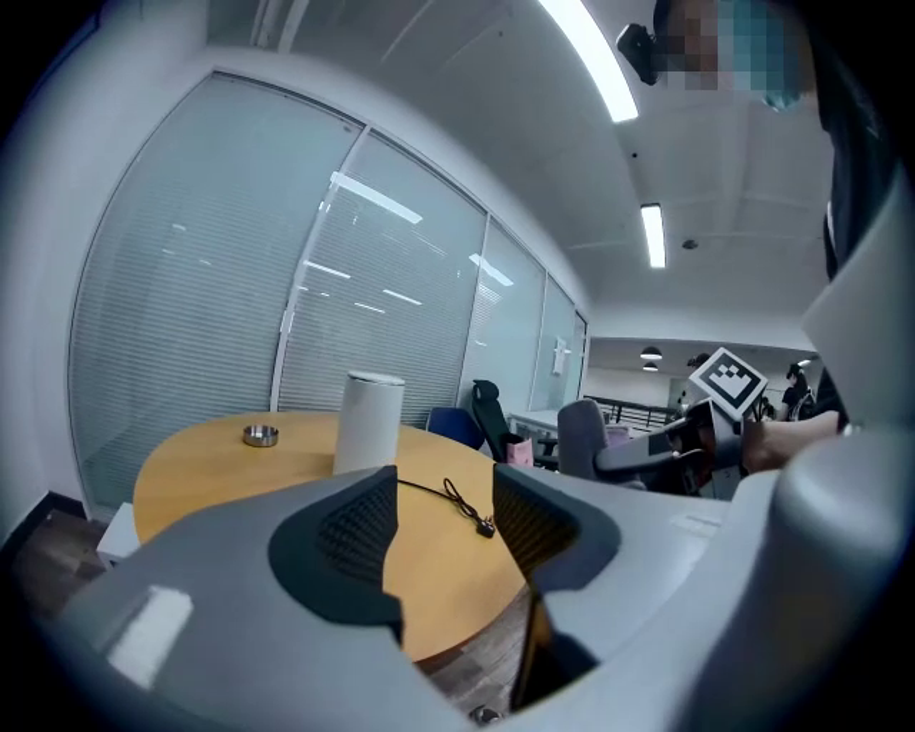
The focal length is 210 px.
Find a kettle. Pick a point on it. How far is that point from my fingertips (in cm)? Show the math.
Where the fingertips would meet: at (470, 463), depth ≈ 11.0 cm
Kettle: at (369, 419), depth ≈ 41.1 cm
Forward = object depth - fingertip depth = 41.1 - 11.0 = 30.1 cm
Right of the fingertips ≈ -18.1 cm
Down from the fingertips ≈ 5.8 cm
Total distance = √(forward² + right² + down²) = √(30.1² + (-18.1)² + 5.8²) = 35.6 cm
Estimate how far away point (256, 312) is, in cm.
68.8
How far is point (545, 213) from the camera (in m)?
2.346
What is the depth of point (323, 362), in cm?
90.9
